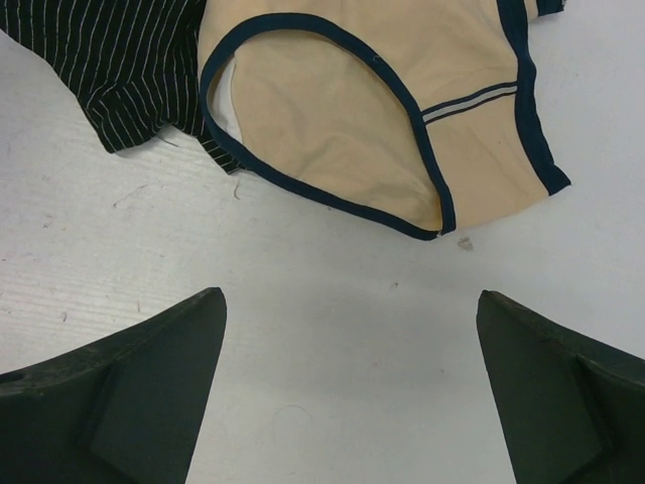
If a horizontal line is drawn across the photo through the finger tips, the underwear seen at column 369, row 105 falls above it.
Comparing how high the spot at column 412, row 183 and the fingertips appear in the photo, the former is higher.
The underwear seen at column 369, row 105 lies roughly 5.4 in from the fingertips.
